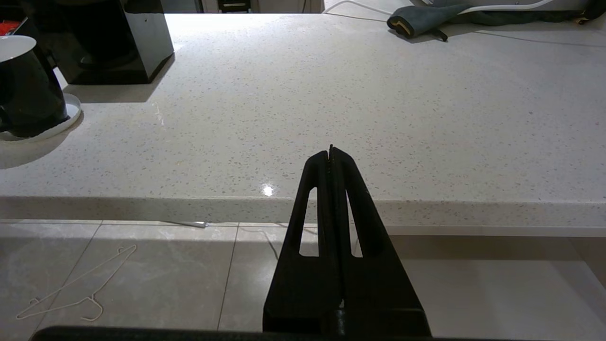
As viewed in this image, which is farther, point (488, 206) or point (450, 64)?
point (450, 64)

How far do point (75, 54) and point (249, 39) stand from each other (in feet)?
0.857

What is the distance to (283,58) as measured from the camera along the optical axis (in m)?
0.485

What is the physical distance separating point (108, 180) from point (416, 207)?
299mm

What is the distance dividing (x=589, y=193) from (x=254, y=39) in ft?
1.678

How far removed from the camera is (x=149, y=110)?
38.4 cm

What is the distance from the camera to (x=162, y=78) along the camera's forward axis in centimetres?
44.2

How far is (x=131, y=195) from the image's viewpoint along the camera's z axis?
28.6cm

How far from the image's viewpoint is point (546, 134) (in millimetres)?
351

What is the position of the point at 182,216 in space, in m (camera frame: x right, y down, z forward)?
(-0.118, 0.041, 0.292)

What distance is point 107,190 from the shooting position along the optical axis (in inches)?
11.47

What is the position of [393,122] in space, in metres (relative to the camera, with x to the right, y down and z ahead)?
(0.106, -0.062, 0.368)

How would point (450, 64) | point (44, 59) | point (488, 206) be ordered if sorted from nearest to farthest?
point (488, 206)
point (44, 59)
point (450, 64)

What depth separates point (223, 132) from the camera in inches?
13.93

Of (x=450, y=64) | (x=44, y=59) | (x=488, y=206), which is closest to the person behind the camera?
(x=488, y=206)

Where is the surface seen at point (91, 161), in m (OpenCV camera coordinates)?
(-0.225, -0.014, 0.319)

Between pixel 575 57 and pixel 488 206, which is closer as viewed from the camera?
pixel 488 206

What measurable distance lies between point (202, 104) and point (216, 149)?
0.093 metres

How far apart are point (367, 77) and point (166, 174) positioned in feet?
0.991

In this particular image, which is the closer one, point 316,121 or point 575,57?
point 316,121

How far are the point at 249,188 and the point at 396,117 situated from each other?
0.203 meters

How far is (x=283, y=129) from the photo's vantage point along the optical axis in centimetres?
35.9

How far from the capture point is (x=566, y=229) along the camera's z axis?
29.1 centimetres
